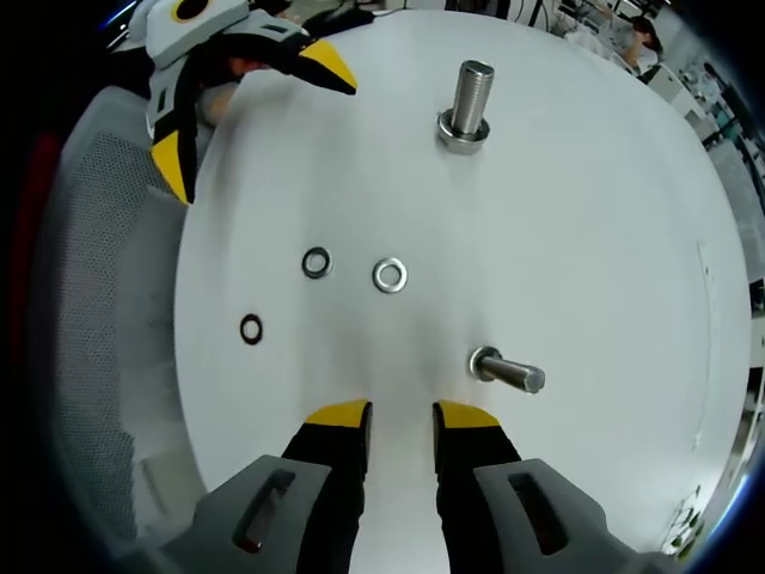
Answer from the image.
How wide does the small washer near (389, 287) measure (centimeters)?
1.8cm.
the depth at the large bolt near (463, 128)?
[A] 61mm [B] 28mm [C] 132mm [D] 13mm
[C] 132mm
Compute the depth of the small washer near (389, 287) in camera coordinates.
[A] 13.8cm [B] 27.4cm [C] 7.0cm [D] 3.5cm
[A] 13.8cm
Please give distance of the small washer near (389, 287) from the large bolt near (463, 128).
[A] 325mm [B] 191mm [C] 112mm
[C] 112mm
